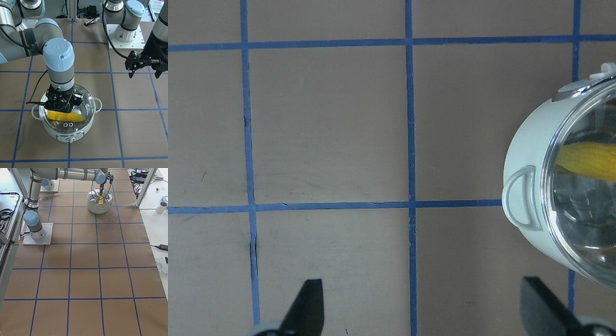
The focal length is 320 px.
Is the pot seen at [522, 153] located on the left relative to the gripper in this image? Return a boolean. Answer: False
Determine if the end effector, advanced 15 cm along its pointing direction, would still be short of the pot seen at [522, 153]. Return a boolean. Answer: True
